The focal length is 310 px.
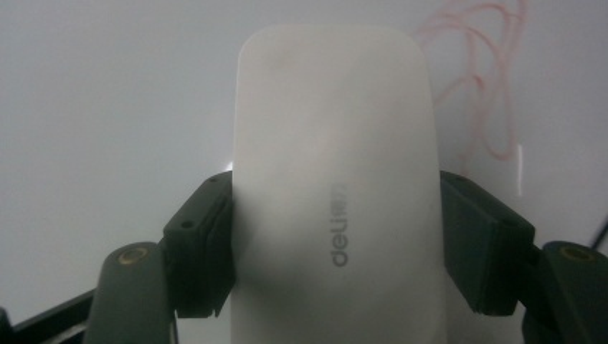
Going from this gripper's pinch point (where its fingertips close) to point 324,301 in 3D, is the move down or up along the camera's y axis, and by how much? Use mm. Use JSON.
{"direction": "down", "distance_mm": 27}

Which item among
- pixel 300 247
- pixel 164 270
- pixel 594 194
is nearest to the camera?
pixel 164 270

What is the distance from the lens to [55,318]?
0.199 feet

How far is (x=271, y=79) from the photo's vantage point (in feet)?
0.309

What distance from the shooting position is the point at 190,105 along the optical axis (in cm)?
16.1

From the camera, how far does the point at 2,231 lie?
162 mm

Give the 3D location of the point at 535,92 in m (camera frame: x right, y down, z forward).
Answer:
(0.096, -0.033, 0.127)

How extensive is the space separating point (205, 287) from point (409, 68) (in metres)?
0.084

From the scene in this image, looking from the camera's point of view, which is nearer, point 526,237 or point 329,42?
point 526,237

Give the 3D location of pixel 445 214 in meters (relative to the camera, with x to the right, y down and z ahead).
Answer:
(0.040, 0.012, 0.087)

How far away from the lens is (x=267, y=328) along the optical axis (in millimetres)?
83

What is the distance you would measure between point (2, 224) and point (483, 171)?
235 millimetres

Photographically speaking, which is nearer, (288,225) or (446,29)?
(288,225)

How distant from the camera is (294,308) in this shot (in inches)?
3.26

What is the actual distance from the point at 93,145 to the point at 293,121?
0.128 m

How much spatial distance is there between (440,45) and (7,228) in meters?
0.230

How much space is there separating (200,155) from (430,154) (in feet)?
0.366

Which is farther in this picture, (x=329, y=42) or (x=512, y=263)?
(x=329, y=42)

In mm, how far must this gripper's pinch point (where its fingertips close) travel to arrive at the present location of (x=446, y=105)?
61

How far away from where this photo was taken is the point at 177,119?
16.0 centimetres

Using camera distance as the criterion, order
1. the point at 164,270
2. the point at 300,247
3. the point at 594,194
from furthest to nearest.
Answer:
the point at 594,194 → the point at 300,247 → the point at 164,270

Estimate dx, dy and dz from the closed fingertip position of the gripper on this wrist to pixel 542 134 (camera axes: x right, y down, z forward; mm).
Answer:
(87, -23, 11)

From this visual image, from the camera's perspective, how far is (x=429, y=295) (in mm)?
84

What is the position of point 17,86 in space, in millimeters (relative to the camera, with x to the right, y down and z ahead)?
(-156, -47, 169)

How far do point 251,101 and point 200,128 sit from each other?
2.99 inches

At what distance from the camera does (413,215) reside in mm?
87

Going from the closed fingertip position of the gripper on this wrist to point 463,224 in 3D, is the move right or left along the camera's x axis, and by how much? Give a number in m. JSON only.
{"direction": "right", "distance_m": 0.031}
